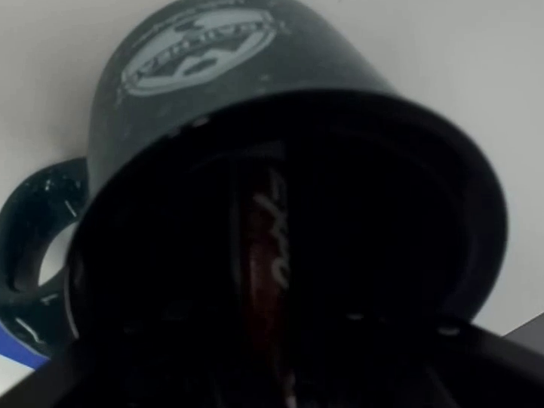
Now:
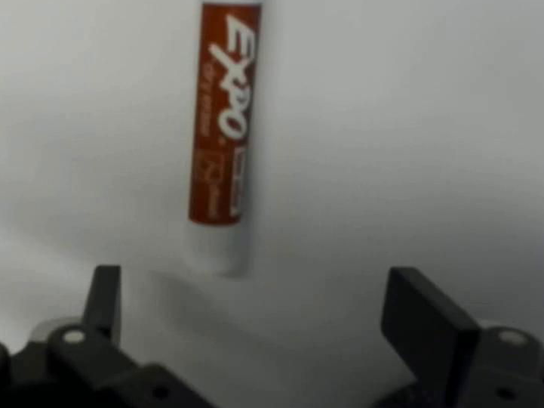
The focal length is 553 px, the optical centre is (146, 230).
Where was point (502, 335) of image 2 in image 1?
on the gripper
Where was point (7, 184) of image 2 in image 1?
out of view
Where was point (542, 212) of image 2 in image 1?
out of view
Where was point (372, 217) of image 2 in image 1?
out of view
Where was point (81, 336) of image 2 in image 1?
on the gripper
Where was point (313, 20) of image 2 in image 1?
out of view
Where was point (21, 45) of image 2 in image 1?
out of view
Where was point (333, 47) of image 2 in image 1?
out of view
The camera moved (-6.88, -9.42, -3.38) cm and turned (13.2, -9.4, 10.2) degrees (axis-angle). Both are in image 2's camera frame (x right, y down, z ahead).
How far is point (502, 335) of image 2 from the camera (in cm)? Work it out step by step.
Match in image 1: it moves with the camera, so can't triangulate
Depth by eye ≈ 11.9 cm
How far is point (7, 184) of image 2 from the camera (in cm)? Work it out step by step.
Match in image 1: out of view, so can't triangulate
Depth by eye ≈ 17.8 cm
